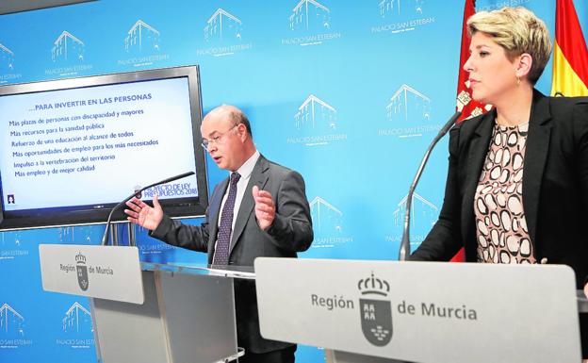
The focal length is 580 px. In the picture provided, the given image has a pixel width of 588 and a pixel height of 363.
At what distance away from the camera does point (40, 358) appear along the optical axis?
13.6 feet

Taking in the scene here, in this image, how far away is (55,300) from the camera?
4.10 m

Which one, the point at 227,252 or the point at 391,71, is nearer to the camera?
the point at 227,252

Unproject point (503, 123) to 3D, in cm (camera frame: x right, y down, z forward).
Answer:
(59, -16, 163)

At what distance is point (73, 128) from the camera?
11.7 feet

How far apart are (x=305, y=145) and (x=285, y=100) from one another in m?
0.31

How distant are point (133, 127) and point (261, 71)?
0.87 m

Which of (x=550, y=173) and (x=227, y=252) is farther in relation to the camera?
(x=227, y=252)

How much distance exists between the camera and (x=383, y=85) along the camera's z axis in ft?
11.3

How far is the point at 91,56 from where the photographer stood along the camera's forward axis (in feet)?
13.1

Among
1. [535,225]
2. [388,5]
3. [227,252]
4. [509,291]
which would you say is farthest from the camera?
[388,5]

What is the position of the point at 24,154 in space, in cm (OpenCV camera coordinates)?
(-170, -17, 366)

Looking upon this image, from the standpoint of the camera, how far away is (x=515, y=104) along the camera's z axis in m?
1.59

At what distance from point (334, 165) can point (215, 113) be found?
1.07 metres

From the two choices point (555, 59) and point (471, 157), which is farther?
point (555, 59)

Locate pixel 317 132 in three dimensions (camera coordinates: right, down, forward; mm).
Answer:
(142, -301, 3562)

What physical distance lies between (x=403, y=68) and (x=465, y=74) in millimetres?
514

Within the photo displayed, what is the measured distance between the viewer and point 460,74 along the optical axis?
2990mm

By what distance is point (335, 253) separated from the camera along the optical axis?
3549 mm

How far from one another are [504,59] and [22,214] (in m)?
3.14

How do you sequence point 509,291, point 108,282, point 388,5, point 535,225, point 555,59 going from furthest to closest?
1. point 388,5
2. point 555,59
3. point 108,282
4. point 535,225
5. point 509,291

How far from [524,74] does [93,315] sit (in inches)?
60.2

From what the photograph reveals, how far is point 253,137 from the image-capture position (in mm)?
3678
